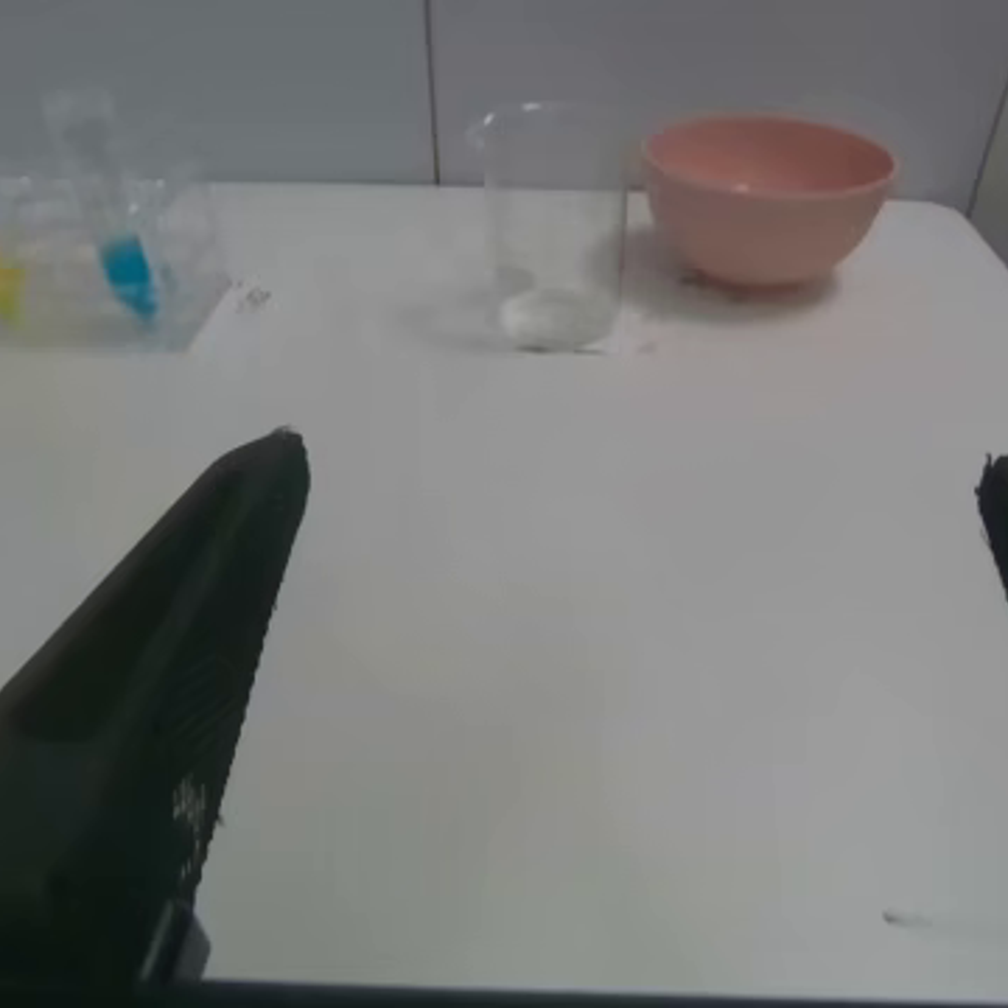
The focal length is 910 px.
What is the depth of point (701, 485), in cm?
39.6
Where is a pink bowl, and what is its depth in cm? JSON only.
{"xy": [802, 169], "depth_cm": 58.4}
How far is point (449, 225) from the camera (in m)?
0.621
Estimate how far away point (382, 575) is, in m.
0.349
